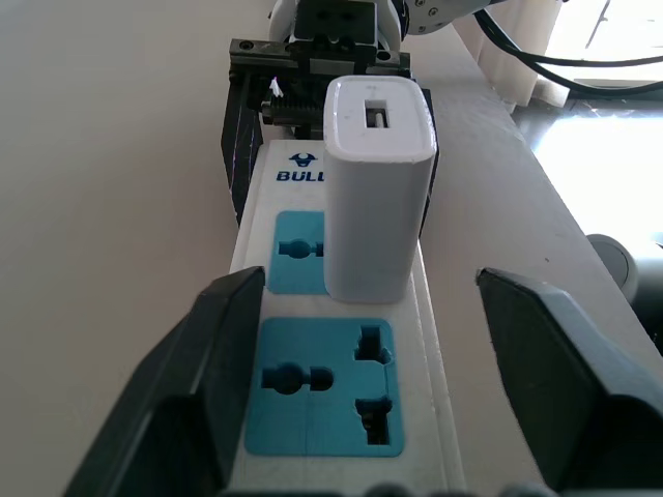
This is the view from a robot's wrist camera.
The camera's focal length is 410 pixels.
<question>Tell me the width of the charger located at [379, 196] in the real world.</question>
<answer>Best guess: 2.2 cm.</answer>
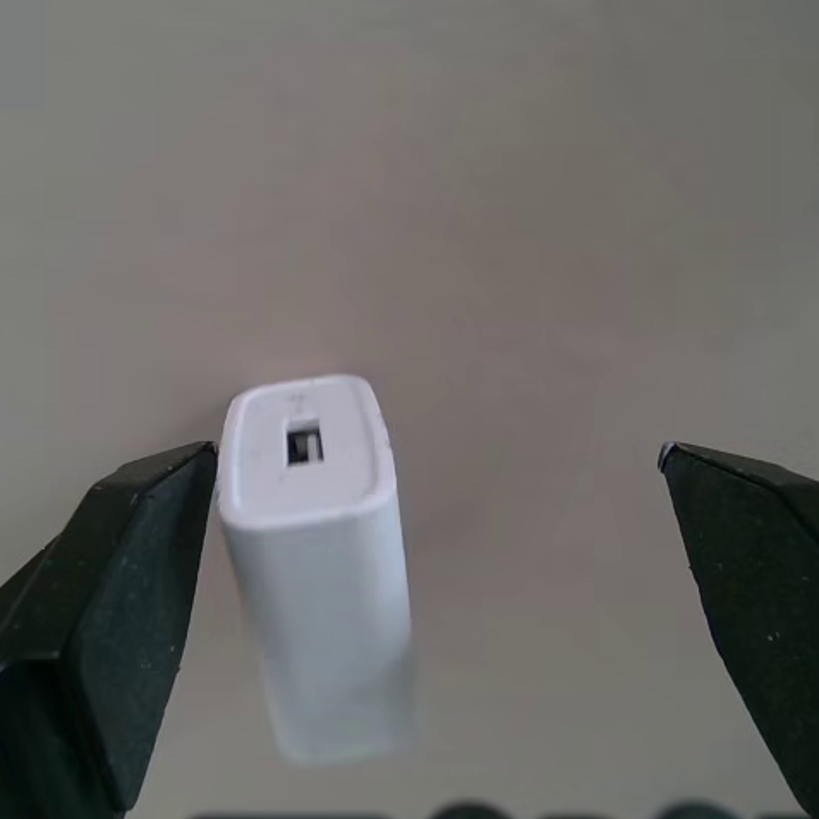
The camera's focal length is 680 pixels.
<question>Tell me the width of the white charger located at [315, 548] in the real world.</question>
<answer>Best guess: 2.2 cm.</answer>
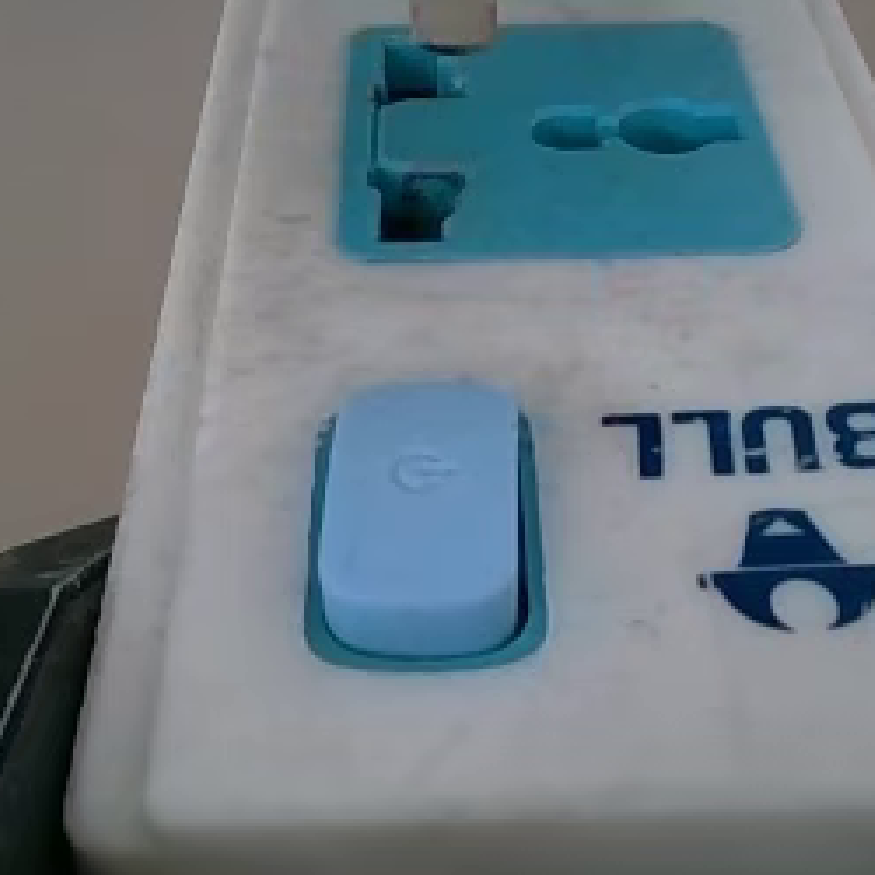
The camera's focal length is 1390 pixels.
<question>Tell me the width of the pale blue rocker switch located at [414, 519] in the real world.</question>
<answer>Best guess: 1.1 cm.</answer>
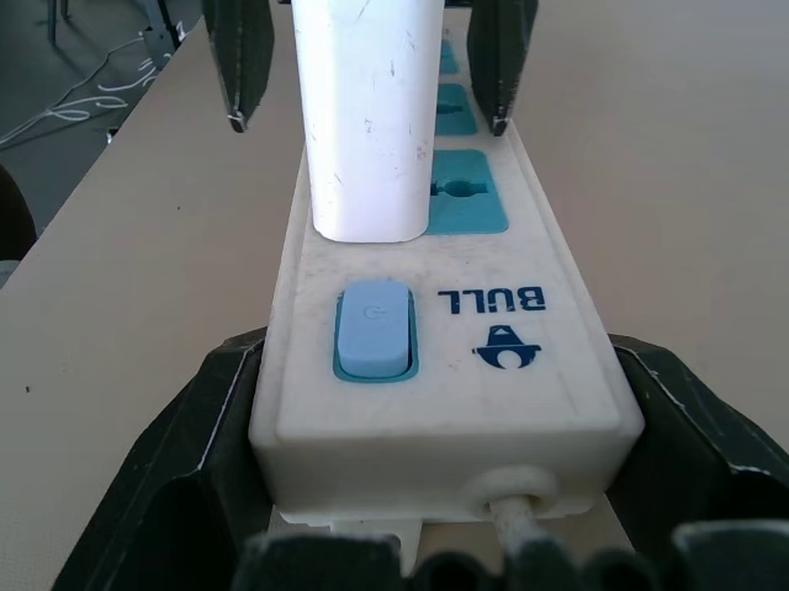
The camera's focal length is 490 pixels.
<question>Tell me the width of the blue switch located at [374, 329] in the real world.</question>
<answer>Best guess: 1.2 cm.</answer>
